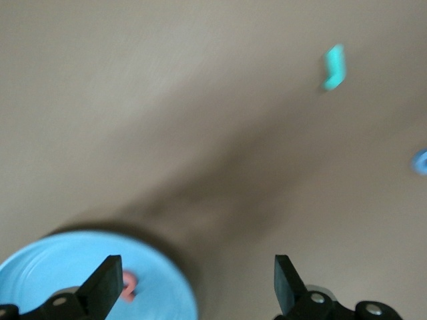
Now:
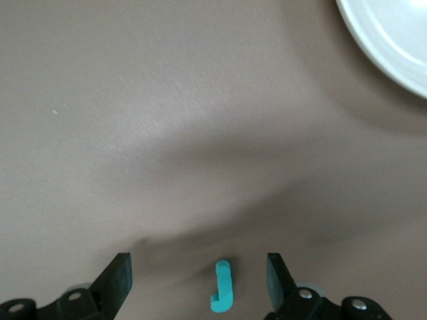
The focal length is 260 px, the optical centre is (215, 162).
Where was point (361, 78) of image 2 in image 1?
out of view
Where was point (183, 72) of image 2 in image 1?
out of view
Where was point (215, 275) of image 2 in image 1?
[327, 58]
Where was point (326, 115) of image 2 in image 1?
out of view
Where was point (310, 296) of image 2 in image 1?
on the gripper
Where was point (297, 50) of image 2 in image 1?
out of view
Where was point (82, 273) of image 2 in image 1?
[228, 72]
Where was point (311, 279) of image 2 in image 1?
[399, 50]
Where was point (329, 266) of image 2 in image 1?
[412, 37]
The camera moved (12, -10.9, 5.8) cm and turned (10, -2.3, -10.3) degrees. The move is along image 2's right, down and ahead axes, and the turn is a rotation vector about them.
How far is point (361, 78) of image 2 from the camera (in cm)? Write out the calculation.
In image 1: out of view, so can't triangulate
Estimated depth ~ 16.5 cm
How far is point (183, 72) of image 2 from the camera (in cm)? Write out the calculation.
In image 1: out of view, so can't triangulate
Estimated depth ~ 16.1 cm
